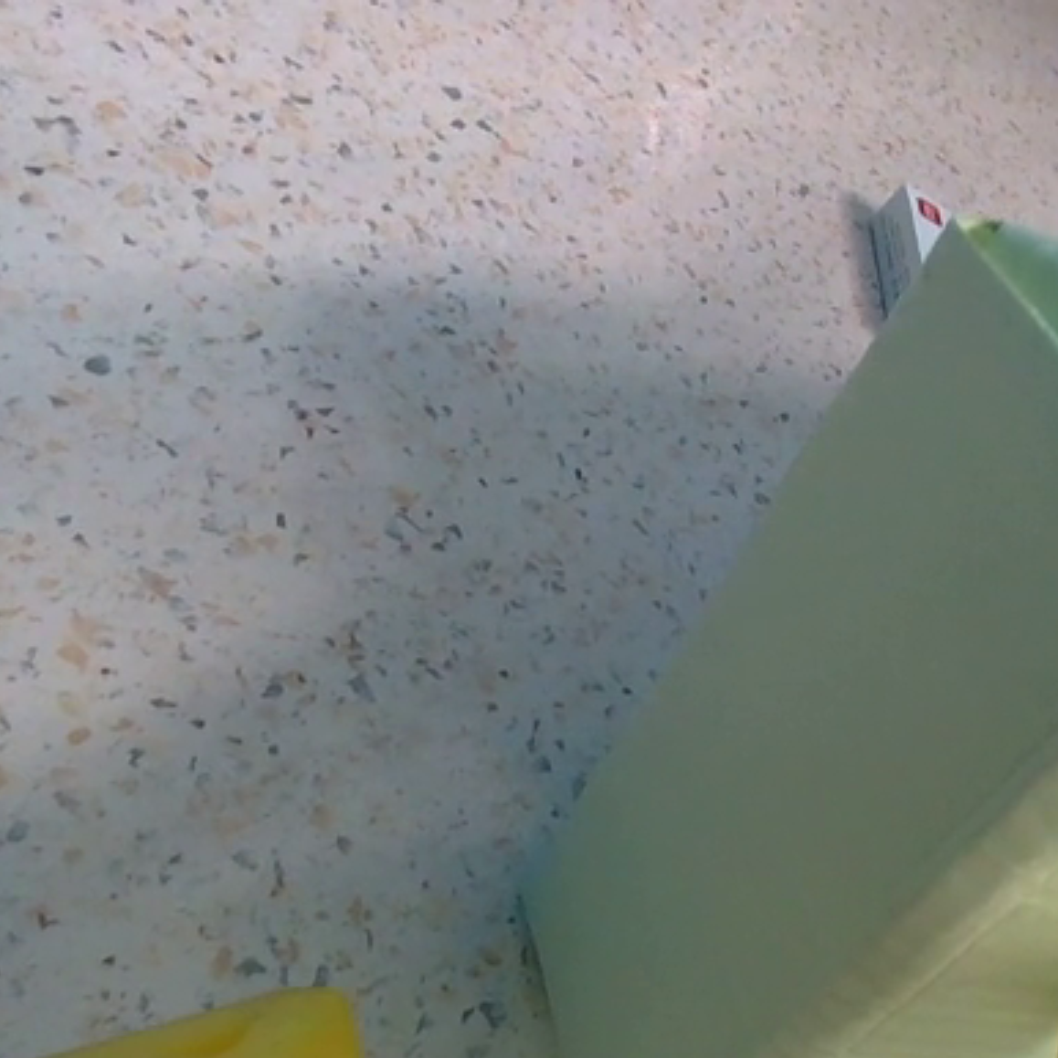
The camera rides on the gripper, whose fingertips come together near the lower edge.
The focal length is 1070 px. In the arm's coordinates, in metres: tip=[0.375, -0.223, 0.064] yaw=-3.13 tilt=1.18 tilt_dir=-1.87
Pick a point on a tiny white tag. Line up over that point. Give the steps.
Tiny white tag: pixel (905, 237)
Going straight down, the gripper lands at: (707, 1048)
Offset right in the picture ≈ 0.089 m
Offset up in the picture ≈ 0.233 m
Picture right, in the arm's axes = (cos(yaw), sin(yaw)) = (cos(-3.13), sin(-3.13)) = (-1.000, -0.012)
Picture up, in the arm's axes = (-sin(yaw), cos(yaw)) = (0.012, -1.000)
Move = offset right * picture right + offset up * picture up = 0.089 * (-1.000, -0.012) + 0.233 * (0.012, -1.000) = (-0.086, -0.234) m
New position = tip + move = (0.375, -0.223) + (-0.086, -0.234) = (0.289, -0.457) m
Length of the move = sqrt((-0.086)^2 + (-0.234)^2) = 0.249 m
Lined up before moving (within 0.02 m)? 0.249 >= 0.02, so no
